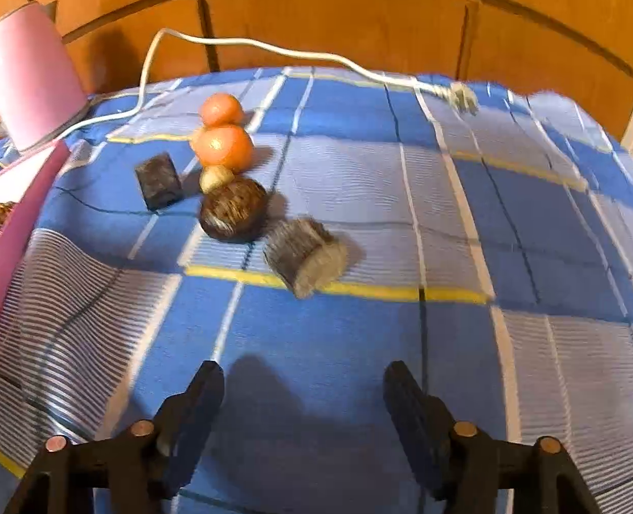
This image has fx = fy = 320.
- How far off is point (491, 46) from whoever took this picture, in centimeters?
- Approximately 33.8cm.
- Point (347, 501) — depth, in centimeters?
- Approximately 8.9cm.
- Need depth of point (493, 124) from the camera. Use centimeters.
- Approximately 29.9cm.
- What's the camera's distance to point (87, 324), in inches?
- Approximately 4.9in.
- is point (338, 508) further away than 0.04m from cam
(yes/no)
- Yes.
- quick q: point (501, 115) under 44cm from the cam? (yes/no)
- Yes.
